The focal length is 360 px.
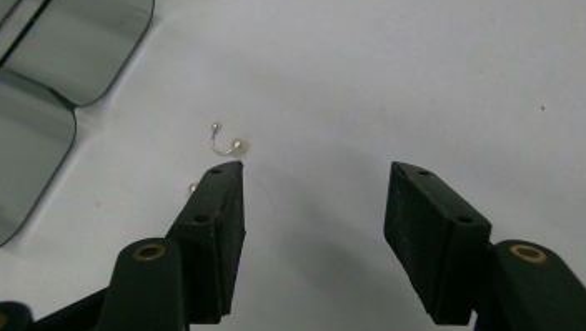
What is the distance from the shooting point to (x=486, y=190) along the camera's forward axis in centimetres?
13.3

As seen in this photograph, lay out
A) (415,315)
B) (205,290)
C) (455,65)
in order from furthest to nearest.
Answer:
1. (455,65)
2. (415,315)
3. (205,290)

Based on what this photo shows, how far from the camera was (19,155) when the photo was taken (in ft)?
0.45

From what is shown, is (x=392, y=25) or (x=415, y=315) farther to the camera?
(x=392, y=25)

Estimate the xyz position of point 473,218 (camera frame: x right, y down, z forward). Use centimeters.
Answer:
(3.5, 1.0, 7.1)

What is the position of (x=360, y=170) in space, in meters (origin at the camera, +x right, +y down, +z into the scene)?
(0.025, 0.002, 0.136)

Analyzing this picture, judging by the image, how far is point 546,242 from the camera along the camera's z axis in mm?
128

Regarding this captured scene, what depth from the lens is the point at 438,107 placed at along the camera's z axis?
0.14m

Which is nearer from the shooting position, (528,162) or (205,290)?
(205,290)

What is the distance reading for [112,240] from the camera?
0.420 ft

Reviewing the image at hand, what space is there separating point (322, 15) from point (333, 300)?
115 millimetres

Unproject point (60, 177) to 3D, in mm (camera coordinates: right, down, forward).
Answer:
(-88, 4, 135)

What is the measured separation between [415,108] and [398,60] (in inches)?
0.87

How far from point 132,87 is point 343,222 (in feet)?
0.33

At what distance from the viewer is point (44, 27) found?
153mm

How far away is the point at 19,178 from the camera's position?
13.4 centimetres

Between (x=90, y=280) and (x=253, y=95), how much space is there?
0.09m

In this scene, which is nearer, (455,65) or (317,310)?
(317,310)

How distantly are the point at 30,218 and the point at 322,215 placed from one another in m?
0.11

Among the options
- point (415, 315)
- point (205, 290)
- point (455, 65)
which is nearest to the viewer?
point (205, 290)

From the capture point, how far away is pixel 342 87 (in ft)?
0.48

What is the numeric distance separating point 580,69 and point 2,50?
0.781 feet

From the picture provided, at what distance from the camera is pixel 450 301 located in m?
0.07
